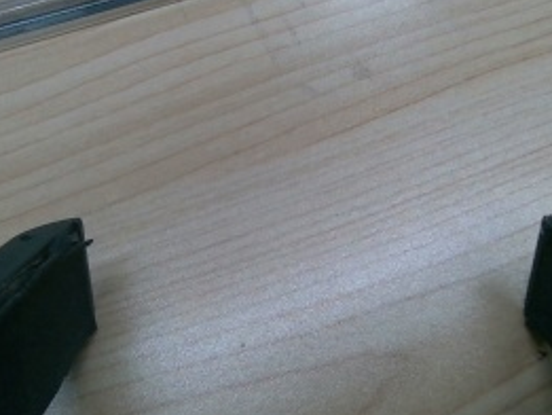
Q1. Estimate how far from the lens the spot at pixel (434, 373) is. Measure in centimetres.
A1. It's roughly 9.3 centimetres from the lens.

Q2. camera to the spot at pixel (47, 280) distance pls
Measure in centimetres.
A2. Looks like 7.0 centimetres.

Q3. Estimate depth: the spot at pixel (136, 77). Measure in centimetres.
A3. Somewhere near 12.5 centimetres.

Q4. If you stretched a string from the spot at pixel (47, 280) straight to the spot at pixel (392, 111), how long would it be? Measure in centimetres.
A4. I get 9.2 centimetres.

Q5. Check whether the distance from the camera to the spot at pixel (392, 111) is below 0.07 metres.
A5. no

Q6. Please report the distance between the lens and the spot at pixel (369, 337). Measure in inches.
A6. Roughly 3.8 inches from the viewpoint.

